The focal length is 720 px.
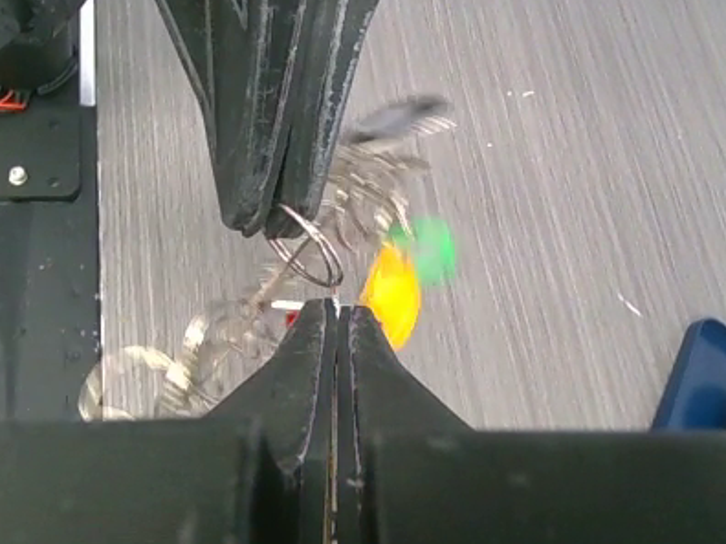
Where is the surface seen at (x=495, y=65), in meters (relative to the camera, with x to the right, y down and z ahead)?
(0.107, -0.168, 0.573)

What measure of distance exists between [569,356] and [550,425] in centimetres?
5.2

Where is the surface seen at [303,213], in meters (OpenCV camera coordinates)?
(-0.012, -0.012, 0.140)

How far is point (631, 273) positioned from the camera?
1.782ft

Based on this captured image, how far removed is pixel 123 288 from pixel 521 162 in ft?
1.00

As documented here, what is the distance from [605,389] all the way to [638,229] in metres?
0.14

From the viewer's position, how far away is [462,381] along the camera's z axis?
474 millimetres

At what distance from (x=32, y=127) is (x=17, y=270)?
3.66 inches

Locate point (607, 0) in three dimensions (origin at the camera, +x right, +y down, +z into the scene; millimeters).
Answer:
(222, -246, 639)

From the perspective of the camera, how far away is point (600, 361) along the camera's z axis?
0.51 m

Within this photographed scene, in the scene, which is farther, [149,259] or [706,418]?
[706,418]

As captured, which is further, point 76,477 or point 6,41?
point 6,41

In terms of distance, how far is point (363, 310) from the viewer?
0.443ft

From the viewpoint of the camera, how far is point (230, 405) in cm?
9.0

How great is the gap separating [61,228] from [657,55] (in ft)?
1.70

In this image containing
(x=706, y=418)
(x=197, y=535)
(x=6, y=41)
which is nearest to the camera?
(x=197, y=535)

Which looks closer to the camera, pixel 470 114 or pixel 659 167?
pixel 470 114

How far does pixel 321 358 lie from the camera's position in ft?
0.35

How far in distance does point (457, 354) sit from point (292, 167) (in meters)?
0.36

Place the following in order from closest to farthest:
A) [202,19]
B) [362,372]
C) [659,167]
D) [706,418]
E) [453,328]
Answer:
[362,372] → [202,19] → [453,328] → [706,418] → [659,167]

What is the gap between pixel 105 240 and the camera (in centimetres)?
43.6

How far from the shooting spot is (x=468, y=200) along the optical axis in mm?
522

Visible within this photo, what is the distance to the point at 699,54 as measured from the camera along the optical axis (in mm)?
651
